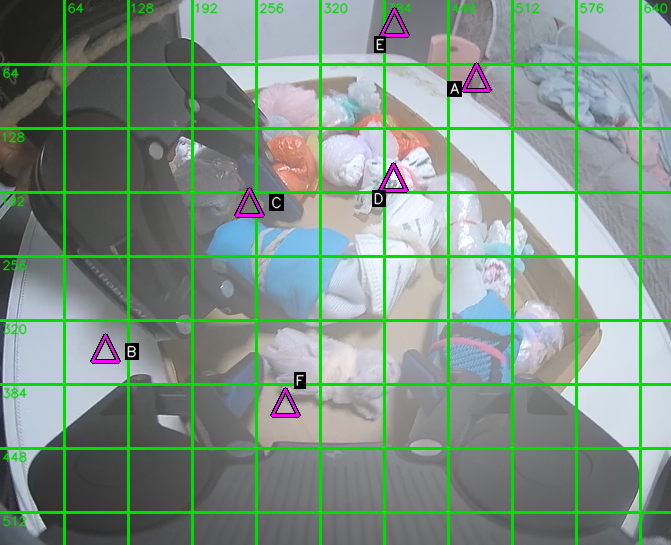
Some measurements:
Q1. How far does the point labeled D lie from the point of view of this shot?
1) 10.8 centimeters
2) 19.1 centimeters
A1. 2

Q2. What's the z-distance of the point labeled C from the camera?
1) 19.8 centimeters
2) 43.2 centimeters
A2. 1

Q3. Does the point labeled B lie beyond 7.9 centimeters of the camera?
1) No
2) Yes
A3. 2

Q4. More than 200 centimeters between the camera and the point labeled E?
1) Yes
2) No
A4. 2

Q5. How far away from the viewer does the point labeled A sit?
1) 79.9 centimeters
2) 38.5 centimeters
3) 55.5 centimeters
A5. 1

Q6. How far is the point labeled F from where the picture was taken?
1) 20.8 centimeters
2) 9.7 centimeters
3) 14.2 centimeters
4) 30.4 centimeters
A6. 3

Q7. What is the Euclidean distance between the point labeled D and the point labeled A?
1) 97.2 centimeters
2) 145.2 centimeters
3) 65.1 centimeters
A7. 1

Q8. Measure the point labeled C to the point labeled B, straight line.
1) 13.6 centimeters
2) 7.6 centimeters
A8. 1

